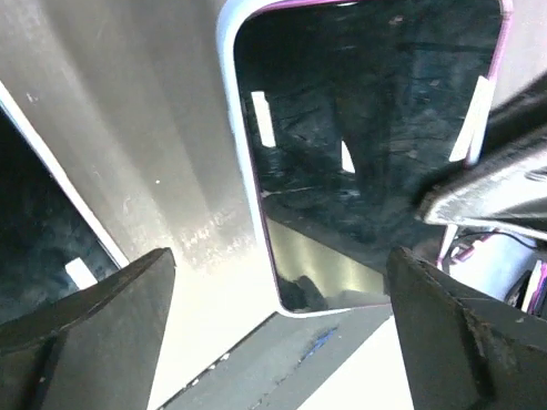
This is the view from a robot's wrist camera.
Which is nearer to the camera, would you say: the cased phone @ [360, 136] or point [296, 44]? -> point [296, 44]
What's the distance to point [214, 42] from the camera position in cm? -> 17.3 centimeters
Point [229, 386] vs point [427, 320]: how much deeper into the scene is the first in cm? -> 16.8 centimeters
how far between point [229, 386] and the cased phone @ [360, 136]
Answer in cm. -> 20.8 centimeters
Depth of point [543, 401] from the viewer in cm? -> 6.0 centimeters
